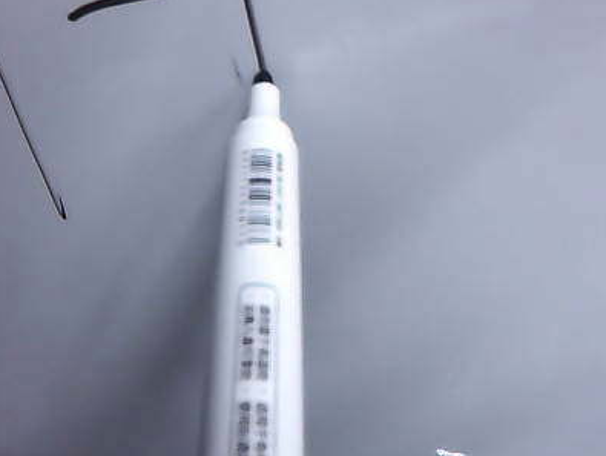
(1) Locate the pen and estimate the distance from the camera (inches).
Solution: (255, 344), 4 inches
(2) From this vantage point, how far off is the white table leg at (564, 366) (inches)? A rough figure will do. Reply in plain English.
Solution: The camera can't see the white table leg from here.
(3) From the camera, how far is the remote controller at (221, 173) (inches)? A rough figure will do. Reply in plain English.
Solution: I can't answer that: there isn't a remote controller in the photo.
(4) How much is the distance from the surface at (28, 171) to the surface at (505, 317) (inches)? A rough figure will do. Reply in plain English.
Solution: The segment joining the surface at (28, 171) and the surface at (505, 317) has a length of 6 inches.
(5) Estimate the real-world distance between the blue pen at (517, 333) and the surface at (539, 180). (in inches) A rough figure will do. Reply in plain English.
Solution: No blue pen in view, so I can't say.
